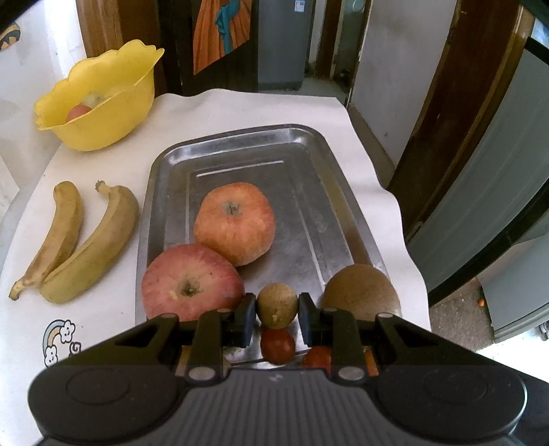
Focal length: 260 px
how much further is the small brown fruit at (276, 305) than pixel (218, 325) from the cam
1.9 inches
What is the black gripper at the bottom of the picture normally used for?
It is used for grasping and picking up objects.
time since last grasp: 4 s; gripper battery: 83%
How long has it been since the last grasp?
4 seconds
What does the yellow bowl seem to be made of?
It seems to be made of plastic.
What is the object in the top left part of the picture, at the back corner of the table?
a yellow bowl
